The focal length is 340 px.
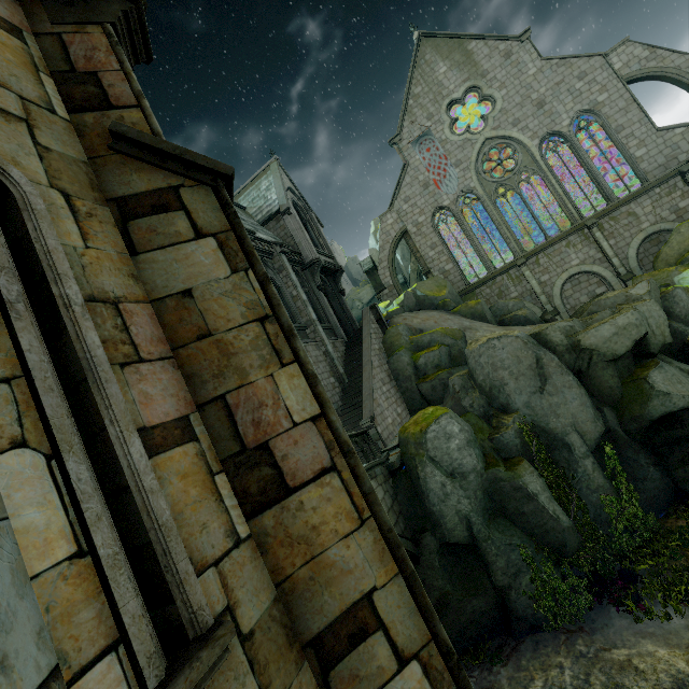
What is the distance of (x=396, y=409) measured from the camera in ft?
57.9

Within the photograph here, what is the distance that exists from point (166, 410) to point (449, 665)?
2751 millimetres

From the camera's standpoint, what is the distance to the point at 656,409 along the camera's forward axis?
1155cm

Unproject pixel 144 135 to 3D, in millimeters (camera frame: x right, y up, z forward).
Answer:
(-1727, 1810, 2979)

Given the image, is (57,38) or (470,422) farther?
(470,422)

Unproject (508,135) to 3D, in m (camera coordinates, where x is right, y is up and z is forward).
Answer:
(12.39, 15.80, 26.00)

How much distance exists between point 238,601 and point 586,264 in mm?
29360

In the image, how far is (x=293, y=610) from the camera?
237 centimetres

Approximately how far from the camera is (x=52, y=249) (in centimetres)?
215

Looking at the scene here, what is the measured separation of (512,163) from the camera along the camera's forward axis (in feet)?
133

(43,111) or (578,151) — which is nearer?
(43,111)

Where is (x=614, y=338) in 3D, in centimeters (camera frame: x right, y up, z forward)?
(978, 21, 1249)

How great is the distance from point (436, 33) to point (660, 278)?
24.7 metres

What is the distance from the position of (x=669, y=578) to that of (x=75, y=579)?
14.2 m

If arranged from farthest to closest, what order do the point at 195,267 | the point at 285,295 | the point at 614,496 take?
the point at 285,295
the point at 614,496
the point at 195,267

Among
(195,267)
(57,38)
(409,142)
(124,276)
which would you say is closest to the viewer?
(124,276)

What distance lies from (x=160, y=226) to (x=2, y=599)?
2.63 metres

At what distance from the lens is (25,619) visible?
1.00m

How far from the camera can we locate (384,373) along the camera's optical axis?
1889cm

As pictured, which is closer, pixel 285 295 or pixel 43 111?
pixel 43 111

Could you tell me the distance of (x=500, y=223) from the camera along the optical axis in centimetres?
2655

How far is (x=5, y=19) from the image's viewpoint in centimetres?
287

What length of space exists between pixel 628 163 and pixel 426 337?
19096mm
